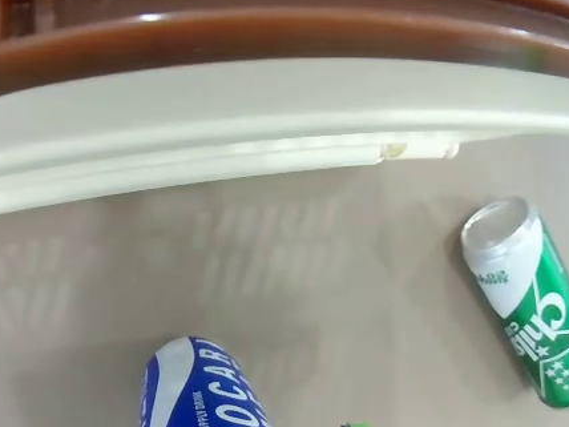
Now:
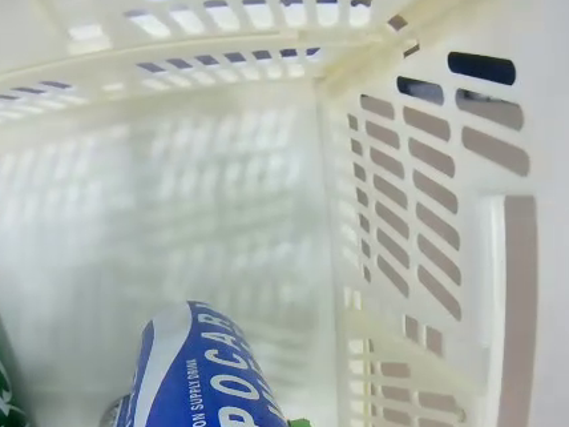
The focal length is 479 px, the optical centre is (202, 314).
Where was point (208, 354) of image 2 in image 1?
moved
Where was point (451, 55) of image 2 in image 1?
out of view
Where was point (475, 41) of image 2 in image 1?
out of view
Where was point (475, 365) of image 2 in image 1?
out of view
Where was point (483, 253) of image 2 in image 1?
out of view
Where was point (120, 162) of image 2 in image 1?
out of view
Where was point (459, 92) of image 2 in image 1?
out of view
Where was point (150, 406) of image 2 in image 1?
moved
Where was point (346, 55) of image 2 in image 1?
out of view
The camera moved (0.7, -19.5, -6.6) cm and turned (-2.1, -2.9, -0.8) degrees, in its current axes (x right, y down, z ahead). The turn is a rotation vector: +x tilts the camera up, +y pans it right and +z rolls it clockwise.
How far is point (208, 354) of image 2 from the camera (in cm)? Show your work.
Same point in image 1: it moved, so can't triangulate
Estimated depth ≈ 15.3 cm
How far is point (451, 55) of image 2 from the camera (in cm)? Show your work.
Same point in image 1: out of view, so can't triangulate
Estimated depth ≈ 11.6 cm
